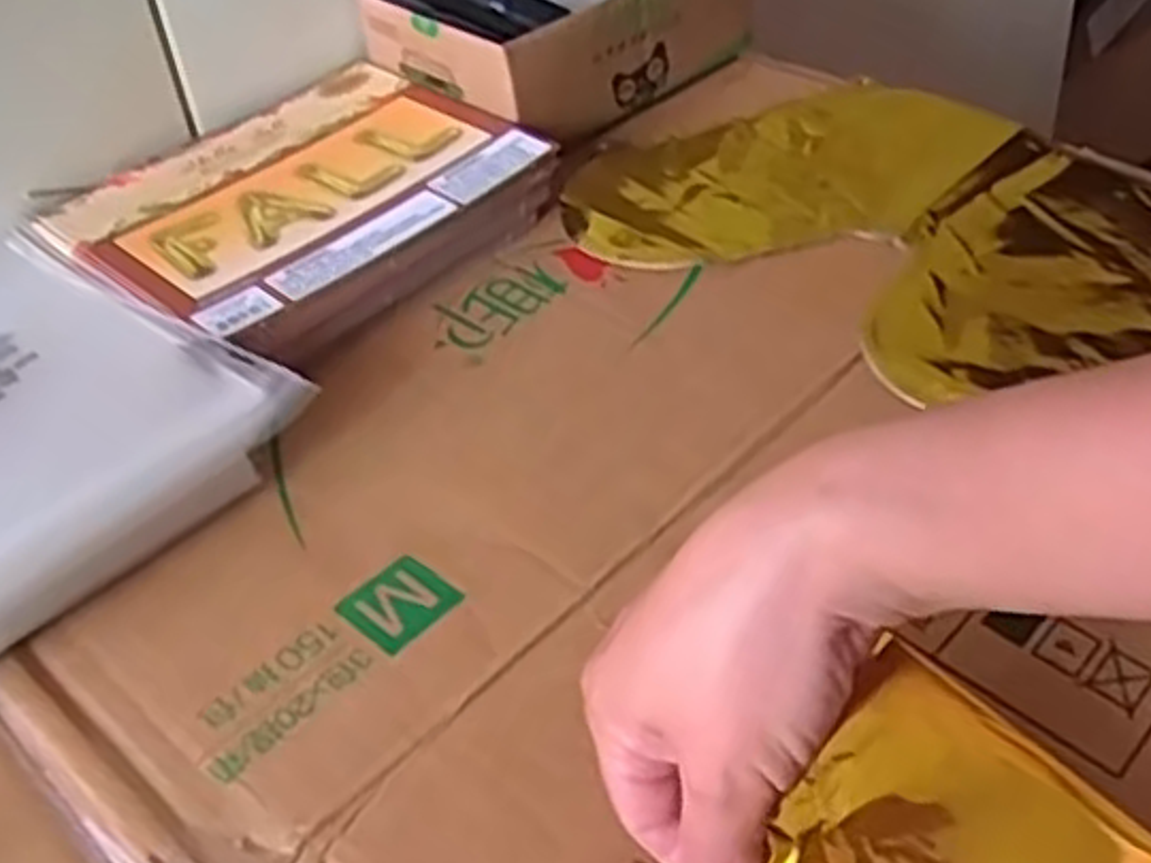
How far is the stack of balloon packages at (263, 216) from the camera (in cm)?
61.2
